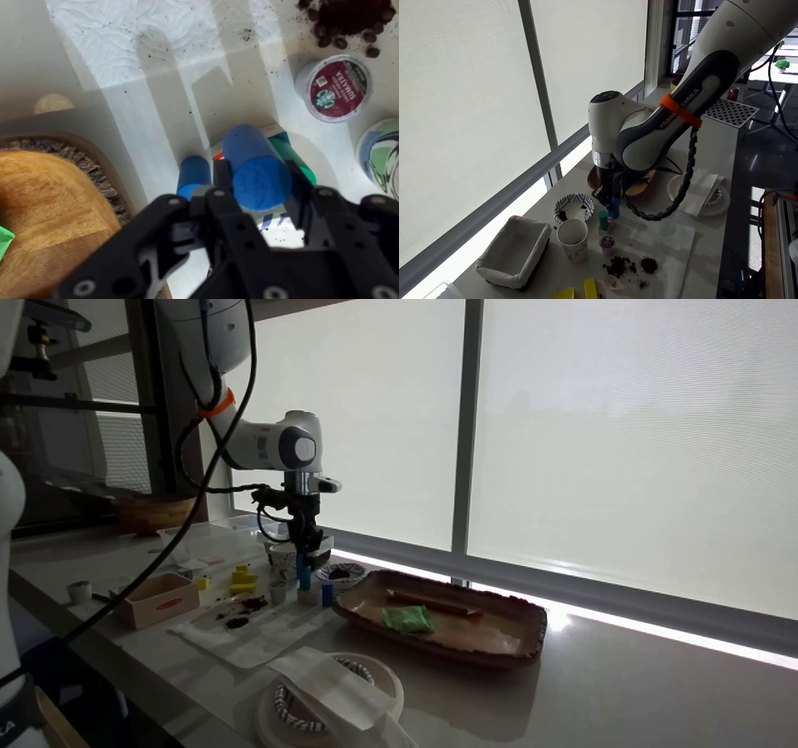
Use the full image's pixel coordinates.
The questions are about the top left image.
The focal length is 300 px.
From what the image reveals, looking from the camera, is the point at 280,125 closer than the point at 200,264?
Yes

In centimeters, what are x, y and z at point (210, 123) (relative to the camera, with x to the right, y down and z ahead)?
(1.0, -2.3, 27.5)

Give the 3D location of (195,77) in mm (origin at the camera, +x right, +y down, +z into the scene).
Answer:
(-3, -62, 262)

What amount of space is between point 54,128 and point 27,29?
85 millimetres

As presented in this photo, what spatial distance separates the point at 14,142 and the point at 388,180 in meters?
0.271

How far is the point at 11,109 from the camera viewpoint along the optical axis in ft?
0.887

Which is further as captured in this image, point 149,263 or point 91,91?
point 91,91

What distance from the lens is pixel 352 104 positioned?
223 mm

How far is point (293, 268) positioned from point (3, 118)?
281 millimetres

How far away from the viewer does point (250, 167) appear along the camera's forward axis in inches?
6.00

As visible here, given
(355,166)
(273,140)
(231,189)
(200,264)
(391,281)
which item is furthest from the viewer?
(200,264)

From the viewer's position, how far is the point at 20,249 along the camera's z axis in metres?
0.297

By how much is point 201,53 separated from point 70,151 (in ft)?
0.429

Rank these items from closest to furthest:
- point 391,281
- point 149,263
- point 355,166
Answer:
1. point 391,281
2. point 149,263
3. point 355,166

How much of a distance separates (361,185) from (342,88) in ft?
0.401

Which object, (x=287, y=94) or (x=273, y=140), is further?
(x=287, y=94)

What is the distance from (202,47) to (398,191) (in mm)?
181

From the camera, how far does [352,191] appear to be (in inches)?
11.72

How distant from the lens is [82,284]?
8.0 centimetres

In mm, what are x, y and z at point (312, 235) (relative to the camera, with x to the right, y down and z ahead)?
(45, 34, 122)

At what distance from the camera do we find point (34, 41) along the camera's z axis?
25.1 centimetres

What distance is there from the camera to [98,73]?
0.852 ft

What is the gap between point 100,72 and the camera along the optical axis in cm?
25.9
